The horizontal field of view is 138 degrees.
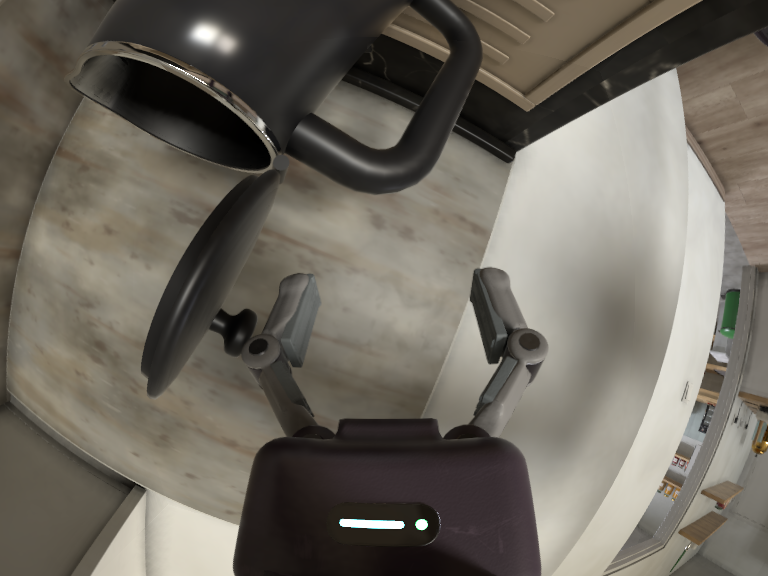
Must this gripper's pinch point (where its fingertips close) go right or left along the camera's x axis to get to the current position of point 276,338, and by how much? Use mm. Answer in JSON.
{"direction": "left", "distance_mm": 38}

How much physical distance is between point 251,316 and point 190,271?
5.9 centimetres

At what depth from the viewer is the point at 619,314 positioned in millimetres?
440

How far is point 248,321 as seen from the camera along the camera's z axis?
131 millimetres

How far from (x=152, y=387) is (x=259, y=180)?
0.08m

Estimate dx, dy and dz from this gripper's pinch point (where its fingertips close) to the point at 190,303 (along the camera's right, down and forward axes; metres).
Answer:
(-0.059, 0.003, -0.041)

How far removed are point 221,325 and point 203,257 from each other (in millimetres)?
60

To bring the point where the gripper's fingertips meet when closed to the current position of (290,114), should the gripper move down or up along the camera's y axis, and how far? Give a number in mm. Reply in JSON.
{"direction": "up", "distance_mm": 73}

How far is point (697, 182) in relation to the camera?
0.82 m

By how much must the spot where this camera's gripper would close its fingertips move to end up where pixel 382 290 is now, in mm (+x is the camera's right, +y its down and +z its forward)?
(-5, 1, 221)

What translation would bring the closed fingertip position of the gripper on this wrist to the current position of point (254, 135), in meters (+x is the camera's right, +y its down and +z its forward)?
(-0.085, -0.098, 0.054)

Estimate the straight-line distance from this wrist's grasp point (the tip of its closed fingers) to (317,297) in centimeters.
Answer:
3.0

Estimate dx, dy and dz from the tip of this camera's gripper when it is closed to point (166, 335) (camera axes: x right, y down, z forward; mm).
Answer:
(-66, 12, -44)

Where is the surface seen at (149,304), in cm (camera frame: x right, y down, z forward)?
(-25.7, 1.8, 28.5)

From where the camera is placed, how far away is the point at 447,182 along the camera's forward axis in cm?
35.4

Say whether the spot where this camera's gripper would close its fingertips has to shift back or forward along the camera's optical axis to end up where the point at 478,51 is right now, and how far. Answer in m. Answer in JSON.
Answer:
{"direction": "forward", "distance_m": 0.040}

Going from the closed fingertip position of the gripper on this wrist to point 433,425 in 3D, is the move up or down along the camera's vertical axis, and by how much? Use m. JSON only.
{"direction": "down", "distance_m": 0.027}

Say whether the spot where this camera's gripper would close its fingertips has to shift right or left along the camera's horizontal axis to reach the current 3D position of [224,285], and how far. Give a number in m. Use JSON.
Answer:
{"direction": "left", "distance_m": 0.061}

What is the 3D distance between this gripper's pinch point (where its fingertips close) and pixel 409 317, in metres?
0.23

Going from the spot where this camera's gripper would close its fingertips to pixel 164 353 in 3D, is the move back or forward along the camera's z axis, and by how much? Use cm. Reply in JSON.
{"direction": "back", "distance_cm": 4.2}
